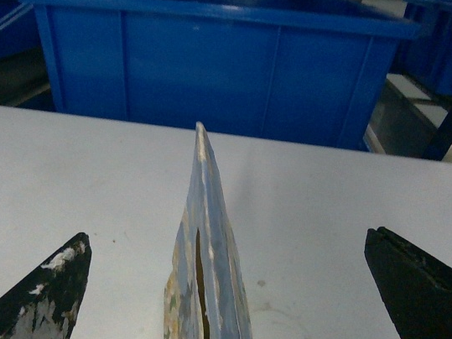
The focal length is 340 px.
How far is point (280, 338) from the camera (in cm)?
22.8
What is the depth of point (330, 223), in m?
0.31
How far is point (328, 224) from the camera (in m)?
0.31
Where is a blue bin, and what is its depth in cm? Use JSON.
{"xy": [278, 63], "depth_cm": 39.9}
